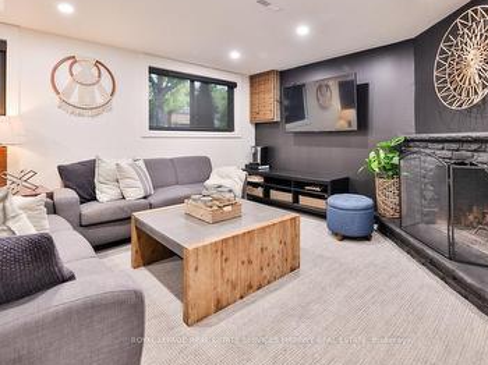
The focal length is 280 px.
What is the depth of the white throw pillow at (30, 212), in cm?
173.7
